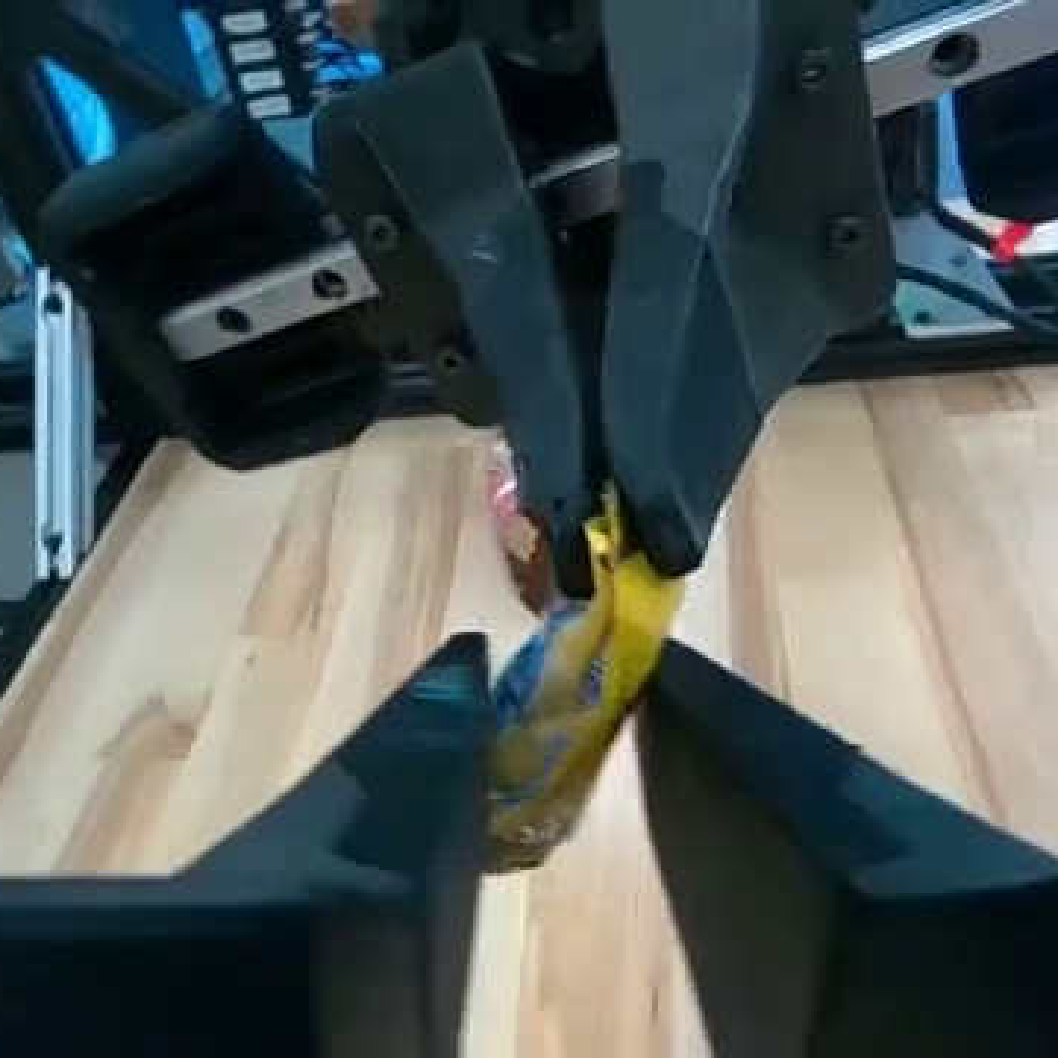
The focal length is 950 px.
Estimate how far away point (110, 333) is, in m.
0.17
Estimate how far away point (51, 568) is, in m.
0.46
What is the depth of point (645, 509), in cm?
8.9
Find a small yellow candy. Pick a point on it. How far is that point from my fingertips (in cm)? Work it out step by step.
Where the fingertips would meet: at (588, 691), depth ≈ 10.9 cm
Small yellow candy: at (571, 674), depth ≈ 9.1 cm
Forward = object depth - fingertip depth = 9.1 - 10.9 = -1.8 cm
Right of the fingertips ≈ -0.3 cm
Down from the fingertips ≈ -0.5 cm
Straight-line distance = √(forward² + right² + down²) = √((-1.8)² + (-0.3)² + (-0.5)²) = 1.9 cm
